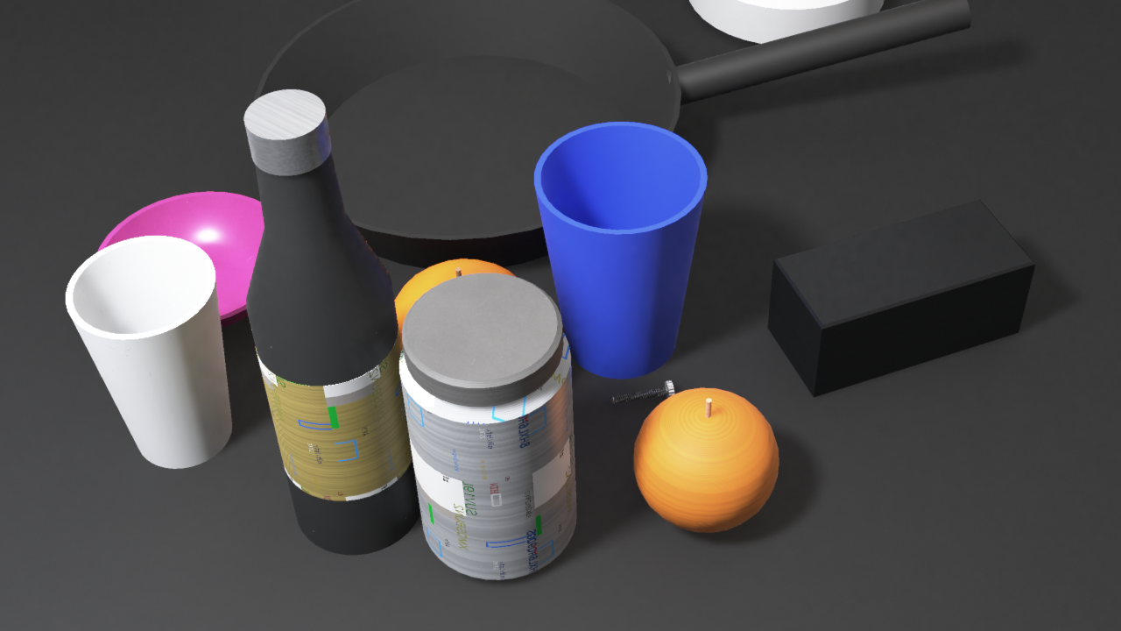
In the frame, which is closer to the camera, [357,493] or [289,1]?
[357,493]

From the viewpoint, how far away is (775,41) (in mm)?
912

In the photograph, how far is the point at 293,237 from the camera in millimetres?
617

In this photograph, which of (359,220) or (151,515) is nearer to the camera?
(151,515)

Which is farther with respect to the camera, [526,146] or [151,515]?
[526,146]

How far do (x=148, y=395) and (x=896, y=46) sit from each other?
458 millimetres

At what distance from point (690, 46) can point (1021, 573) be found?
16.53 inches

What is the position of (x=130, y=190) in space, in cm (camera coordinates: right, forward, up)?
(-24.7, 92.3, 7.1)

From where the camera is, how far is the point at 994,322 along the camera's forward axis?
807mm

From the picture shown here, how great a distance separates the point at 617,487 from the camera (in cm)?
76.0

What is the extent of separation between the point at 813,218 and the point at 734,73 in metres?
0.095

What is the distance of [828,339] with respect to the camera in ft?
2.517

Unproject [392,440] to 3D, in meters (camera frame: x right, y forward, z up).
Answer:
(-0.073, 0.698, -0.054)

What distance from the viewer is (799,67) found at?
0.910 m

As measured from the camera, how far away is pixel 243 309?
2.669 feet

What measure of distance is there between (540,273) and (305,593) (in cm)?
22.9

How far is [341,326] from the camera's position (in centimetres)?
63.8
